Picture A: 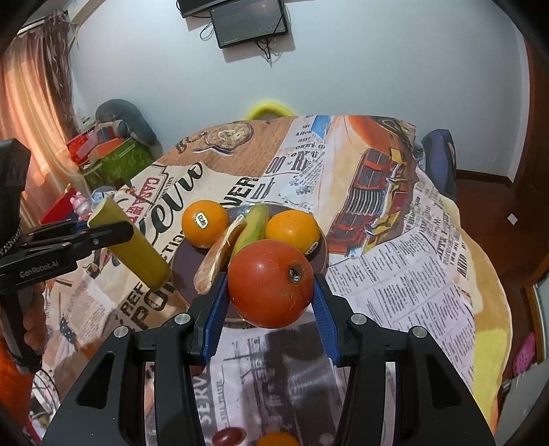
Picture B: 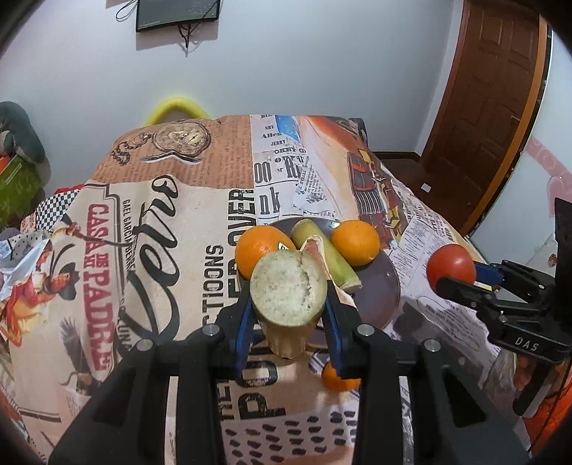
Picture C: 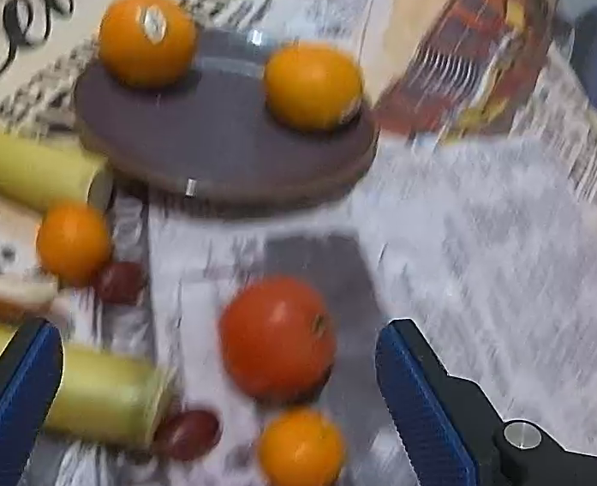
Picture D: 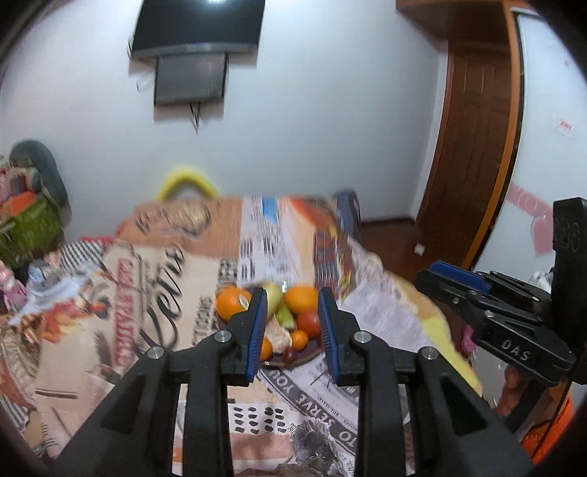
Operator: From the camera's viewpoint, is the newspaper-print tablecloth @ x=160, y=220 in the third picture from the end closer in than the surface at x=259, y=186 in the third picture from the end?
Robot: Yes.
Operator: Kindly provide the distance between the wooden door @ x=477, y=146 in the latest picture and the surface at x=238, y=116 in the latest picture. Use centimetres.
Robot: 187.2 centimetres.
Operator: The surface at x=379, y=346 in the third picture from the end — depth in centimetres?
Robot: 6.7 centimetres.
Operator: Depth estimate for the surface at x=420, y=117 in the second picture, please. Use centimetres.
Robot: 162.2 centimetres.
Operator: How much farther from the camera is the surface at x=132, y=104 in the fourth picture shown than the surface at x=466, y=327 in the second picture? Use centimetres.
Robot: 63.2 centimetres.
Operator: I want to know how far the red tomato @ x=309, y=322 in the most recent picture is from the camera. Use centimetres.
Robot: 33.6 centimetres.
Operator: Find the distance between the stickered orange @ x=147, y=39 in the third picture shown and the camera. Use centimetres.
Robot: 29.7 centimetres.
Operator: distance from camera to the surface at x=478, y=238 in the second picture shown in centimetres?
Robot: 98.5 centimetres.
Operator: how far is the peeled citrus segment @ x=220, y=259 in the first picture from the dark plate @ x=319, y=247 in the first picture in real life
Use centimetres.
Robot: 11.7 centimetres.
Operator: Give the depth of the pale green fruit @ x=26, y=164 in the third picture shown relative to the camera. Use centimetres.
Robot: 24.9 centimetres.
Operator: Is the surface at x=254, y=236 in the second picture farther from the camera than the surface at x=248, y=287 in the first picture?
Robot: Yes.
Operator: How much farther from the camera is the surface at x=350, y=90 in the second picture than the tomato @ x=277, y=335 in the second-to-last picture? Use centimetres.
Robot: 104.1 centimetres.
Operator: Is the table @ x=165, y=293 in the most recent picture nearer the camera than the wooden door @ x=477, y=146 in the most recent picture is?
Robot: Yes.
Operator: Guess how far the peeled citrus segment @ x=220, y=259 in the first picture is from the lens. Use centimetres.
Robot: 22.2 centimetres.
